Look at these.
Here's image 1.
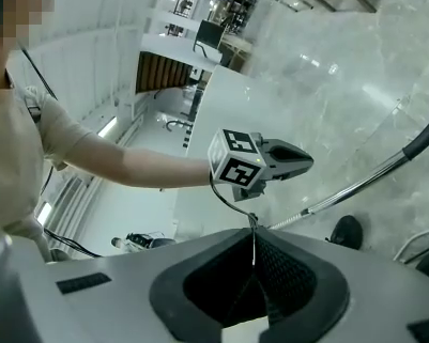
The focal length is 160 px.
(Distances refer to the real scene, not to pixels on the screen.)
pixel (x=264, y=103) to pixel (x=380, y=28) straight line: 30.5 inches
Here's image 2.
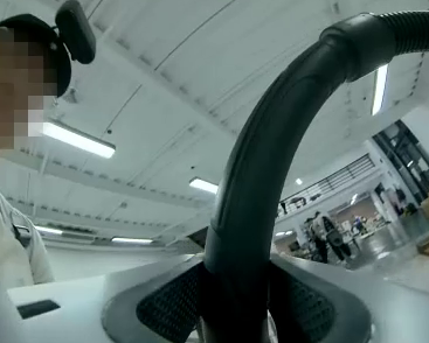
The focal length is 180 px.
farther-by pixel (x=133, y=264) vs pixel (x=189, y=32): 146.4 inches
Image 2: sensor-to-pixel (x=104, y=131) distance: 75.1 inches
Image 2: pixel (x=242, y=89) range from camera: 72.6 inches
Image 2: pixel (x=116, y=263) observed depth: 181.3 inches
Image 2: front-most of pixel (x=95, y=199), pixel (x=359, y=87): Pixel (x=359, y=87)
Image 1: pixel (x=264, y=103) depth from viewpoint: 38.0 inches
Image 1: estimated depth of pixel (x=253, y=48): 107.7 inches
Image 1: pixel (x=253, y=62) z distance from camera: 92.0 inches
